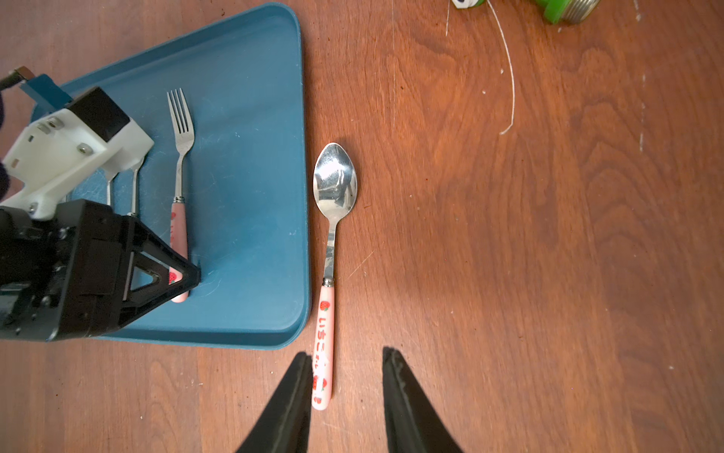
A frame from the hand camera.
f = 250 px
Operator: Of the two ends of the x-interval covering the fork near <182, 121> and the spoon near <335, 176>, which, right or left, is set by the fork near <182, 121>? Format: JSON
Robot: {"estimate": "left"}
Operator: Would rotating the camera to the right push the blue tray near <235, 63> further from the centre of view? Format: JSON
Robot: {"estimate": "yes"}
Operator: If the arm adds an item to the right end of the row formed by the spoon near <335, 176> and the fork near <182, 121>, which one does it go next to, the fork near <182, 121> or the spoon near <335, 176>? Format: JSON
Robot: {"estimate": "the spoon"}
